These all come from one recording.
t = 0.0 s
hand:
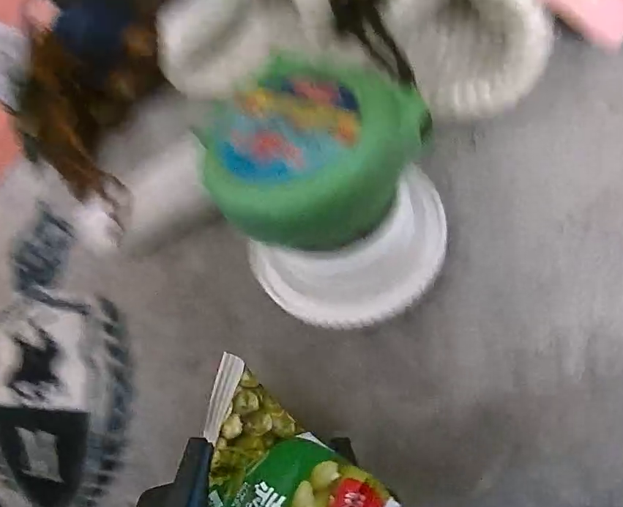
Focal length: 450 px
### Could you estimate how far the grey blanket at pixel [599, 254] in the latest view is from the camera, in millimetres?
119 millimetres

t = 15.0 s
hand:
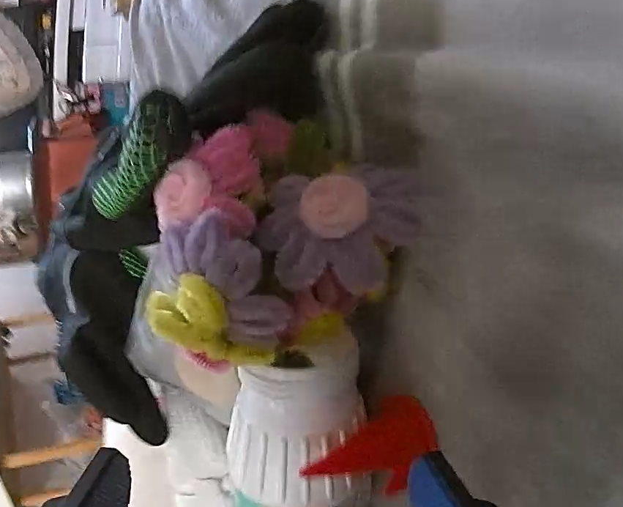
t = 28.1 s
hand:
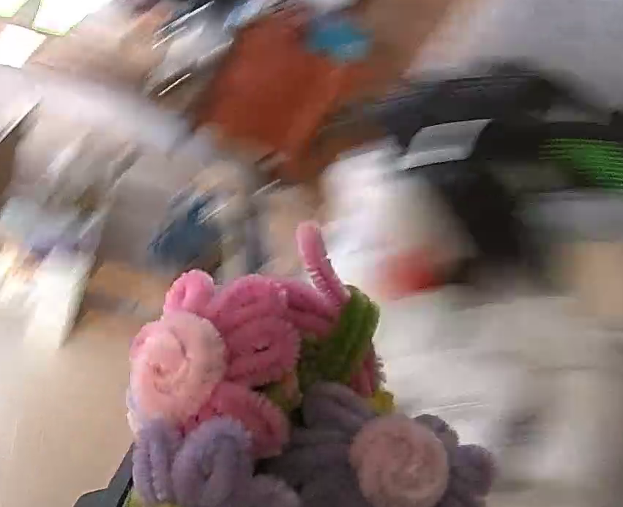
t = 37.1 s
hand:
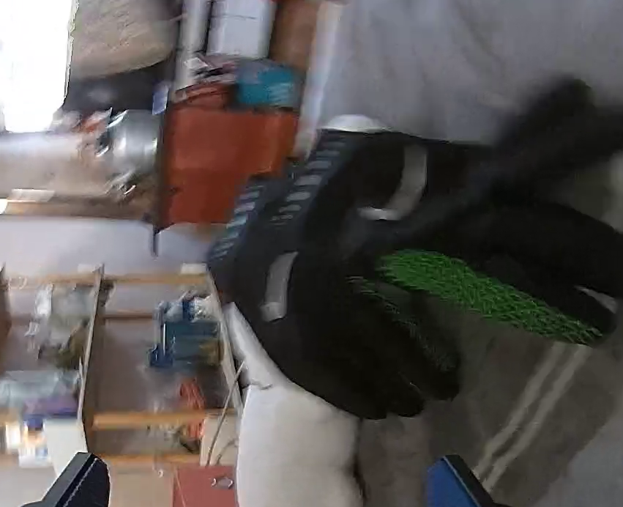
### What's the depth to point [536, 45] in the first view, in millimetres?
111 millimetres

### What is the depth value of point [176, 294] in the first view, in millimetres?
161 millimetres

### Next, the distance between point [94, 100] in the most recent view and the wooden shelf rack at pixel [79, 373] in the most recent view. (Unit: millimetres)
1727 millimetres

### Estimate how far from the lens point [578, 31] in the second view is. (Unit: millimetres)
79 millimetres

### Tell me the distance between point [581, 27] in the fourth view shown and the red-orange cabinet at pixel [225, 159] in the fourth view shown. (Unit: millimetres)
1426 millimetres

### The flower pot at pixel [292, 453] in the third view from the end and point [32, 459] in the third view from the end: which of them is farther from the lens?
point [32, 459] in the third view from the end

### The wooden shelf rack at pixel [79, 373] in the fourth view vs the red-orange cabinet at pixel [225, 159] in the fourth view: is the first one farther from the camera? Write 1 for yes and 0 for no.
0

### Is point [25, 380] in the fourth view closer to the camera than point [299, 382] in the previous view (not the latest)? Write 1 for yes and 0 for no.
0

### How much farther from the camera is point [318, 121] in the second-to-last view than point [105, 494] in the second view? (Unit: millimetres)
1502 millimetres

